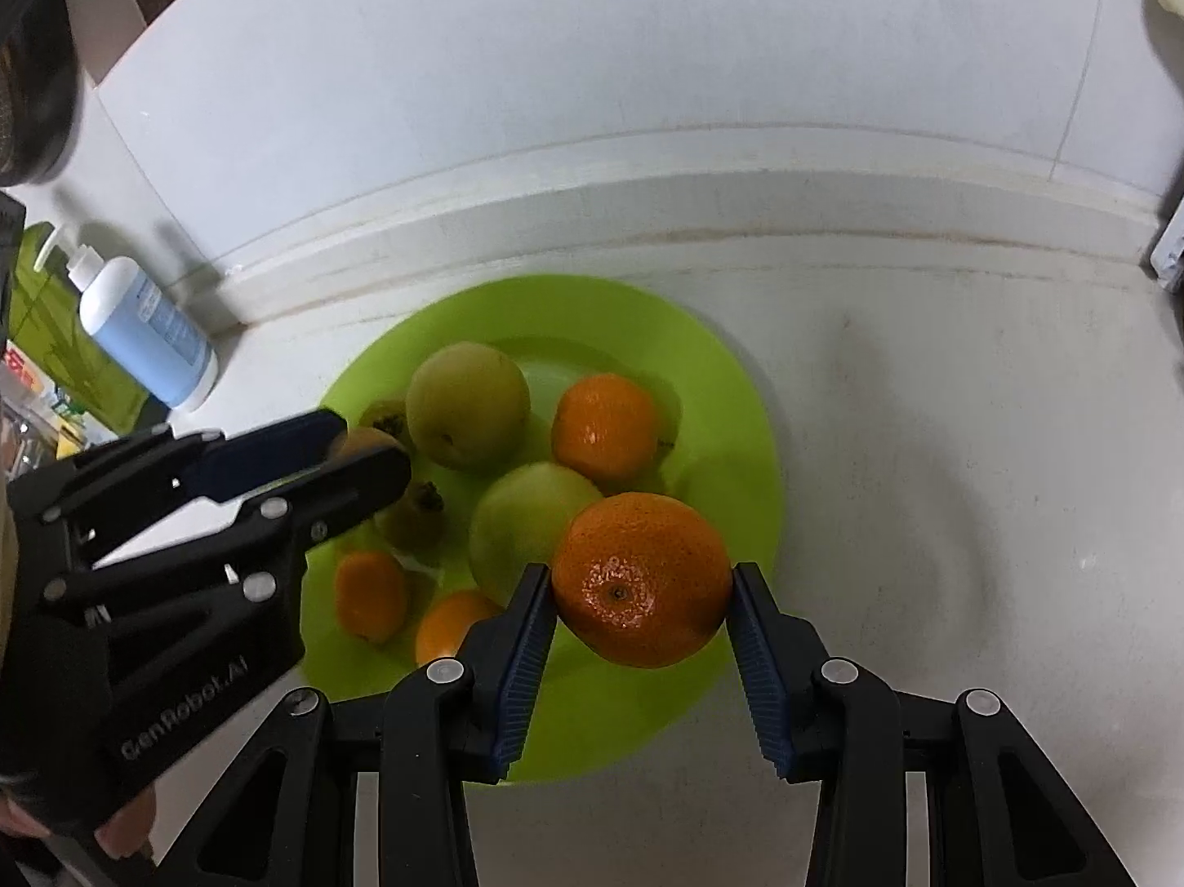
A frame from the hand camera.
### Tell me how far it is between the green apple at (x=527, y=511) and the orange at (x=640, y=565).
Around 0.053 m, point to point.

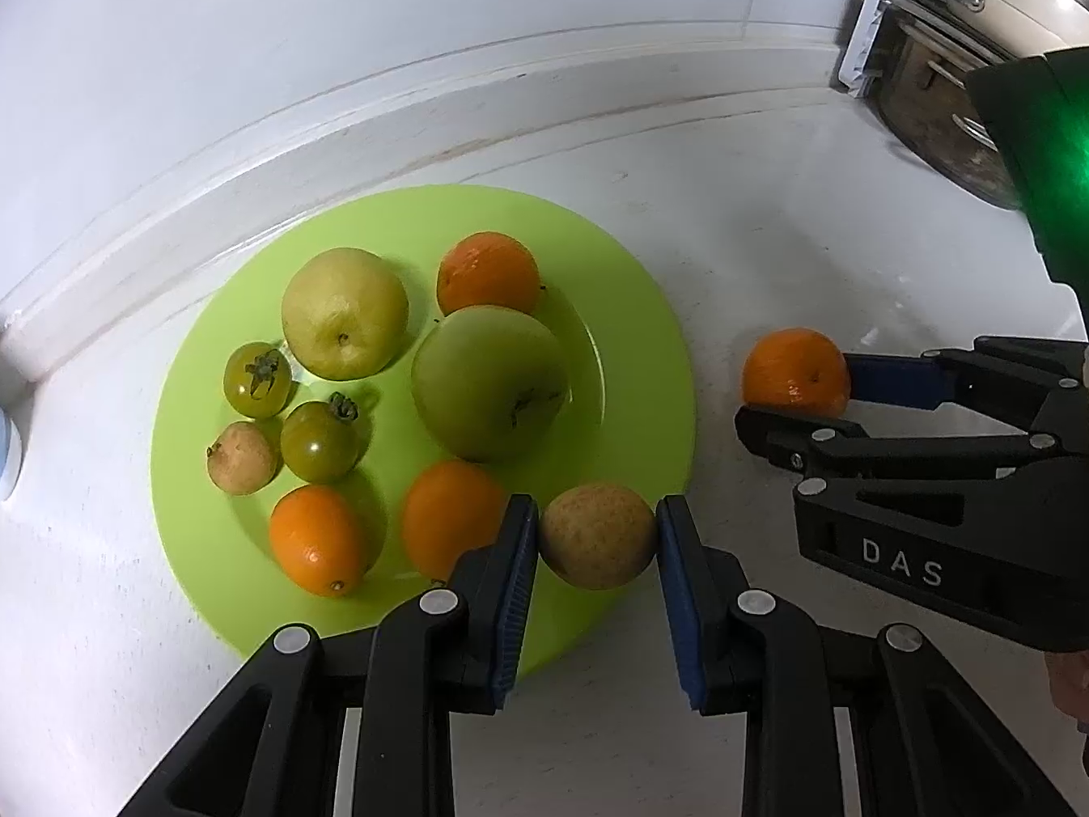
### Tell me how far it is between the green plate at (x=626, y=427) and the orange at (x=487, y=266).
Around 0.075 m, point to point.

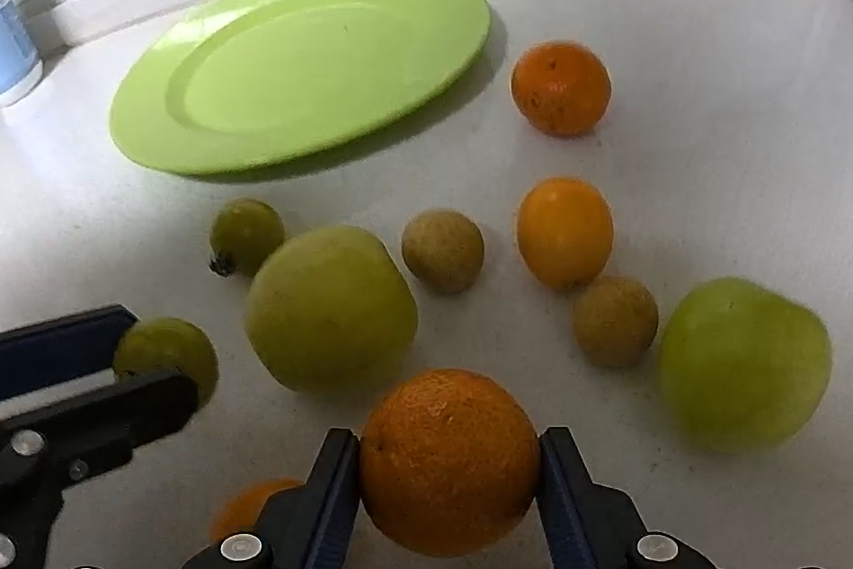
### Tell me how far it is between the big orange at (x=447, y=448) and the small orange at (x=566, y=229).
Around 0.091 m, point to point.

